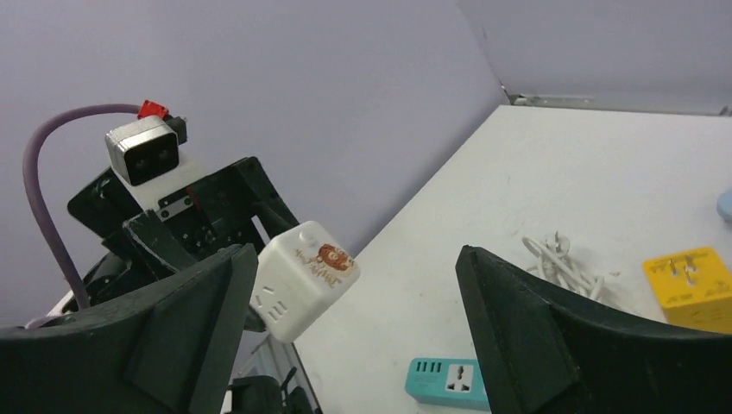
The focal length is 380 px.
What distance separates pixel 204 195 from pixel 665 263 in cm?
44.4

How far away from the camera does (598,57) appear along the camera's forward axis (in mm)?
638

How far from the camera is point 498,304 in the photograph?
108 millimetres

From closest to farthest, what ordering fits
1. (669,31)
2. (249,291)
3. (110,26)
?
1. (249,291)
2. (669,31)
3. (110,26)

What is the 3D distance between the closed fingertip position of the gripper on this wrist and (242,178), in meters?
0.20

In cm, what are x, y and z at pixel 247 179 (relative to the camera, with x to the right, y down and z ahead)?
(-9.9, -2.3, 31.9)

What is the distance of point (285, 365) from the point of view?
716mm

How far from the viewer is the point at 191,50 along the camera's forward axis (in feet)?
2.01

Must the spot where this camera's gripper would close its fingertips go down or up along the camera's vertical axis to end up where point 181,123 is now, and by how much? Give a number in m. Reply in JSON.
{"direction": "up", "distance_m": 0.083}

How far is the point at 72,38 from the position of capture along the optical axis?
547 mm

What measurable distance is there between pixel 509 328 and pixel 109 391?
9.1 cm

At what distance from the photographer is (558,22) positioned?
64.6 cm

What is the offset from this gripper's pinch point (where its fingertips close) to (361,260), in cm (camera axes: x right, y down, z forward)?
(-0.1, 9.6, 65.2)

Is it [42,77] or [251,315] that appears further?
[42,77]

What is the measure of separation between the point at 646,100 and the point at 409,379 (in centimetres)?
58.8

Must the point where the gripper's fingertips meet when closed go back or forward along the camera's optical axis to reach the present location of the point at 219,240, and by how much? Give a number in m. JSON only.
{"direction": "forward", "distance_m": 0.168}

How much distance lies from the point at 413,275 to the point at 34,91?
0.66m

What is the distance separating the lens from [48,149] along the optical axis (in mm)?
566

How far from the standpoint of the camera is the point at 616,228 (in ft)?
1.61

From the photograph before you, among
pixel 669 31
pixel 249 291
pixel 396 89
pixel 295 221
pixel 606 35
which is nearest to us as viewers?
pixel 249 291

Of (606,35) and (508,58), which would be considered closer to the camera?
(606,35)

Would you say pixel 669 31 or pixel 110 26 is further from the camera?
pixel 110 26

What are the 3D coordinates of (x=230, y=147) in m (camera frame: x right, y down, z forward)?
(-0.242, -0.108, 0.679)

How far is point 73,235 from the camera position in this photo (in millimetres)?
611

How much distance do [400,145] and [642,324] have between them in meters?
0.76

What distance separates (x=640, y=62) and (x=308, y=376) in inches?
29.80

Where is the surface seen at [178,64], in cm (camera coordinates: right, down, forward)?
(-30.4, -23.4, 61.1)
